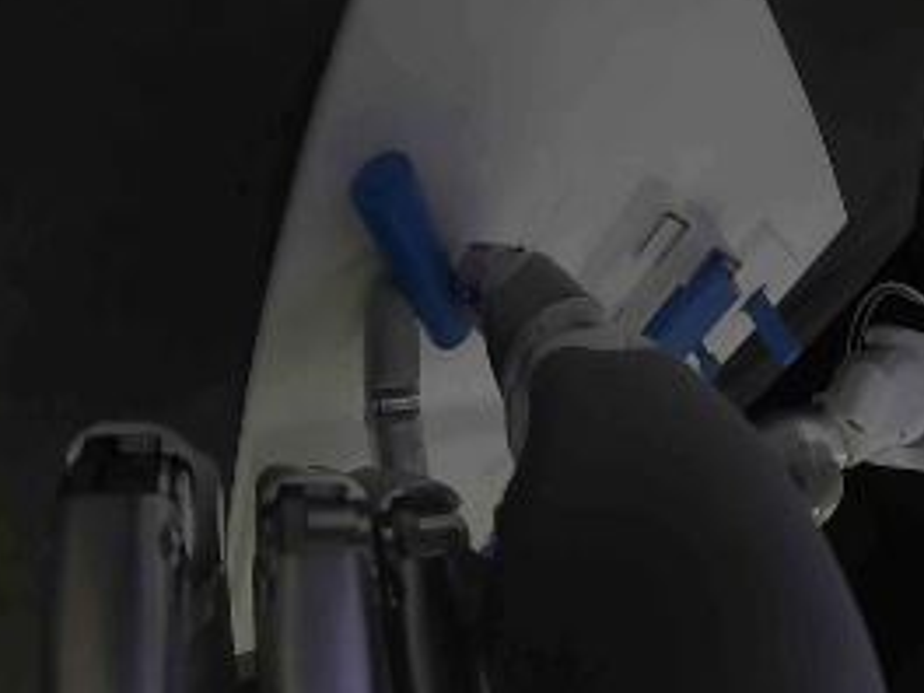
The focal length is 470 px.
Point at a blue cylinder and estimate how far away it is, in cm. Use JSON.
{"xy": [390, 201], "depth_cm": 9.7}
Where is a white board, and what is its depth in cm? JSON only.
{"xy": [554, 8], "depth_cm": 9.2}
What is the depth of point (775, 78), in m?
0.144
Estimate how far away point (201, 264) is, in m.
0.097
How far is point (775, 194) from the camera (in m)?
0.210
